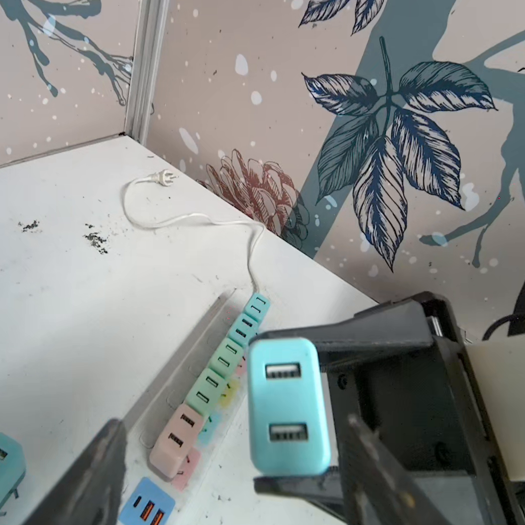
From the image, the width of the plug at 285,398 is estimated at 26mm.
From the lens, the plug at 285,398 is about 118mm away.
